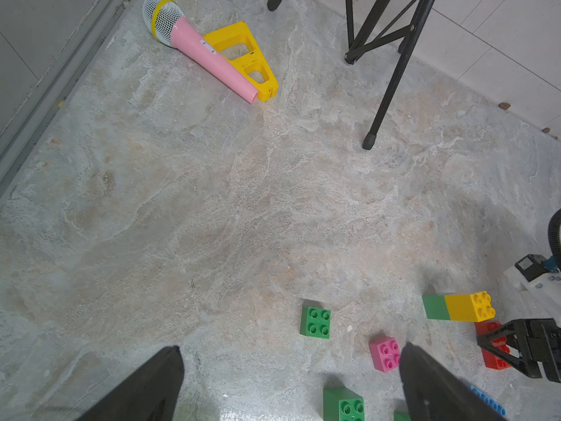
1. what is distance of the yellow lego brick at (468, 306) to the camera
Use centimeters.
31.3 centimetres
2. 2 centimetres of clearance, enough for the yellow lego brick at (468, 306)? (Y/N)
N
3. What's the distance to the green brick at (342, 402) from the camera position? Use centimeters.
25.5 centimetres
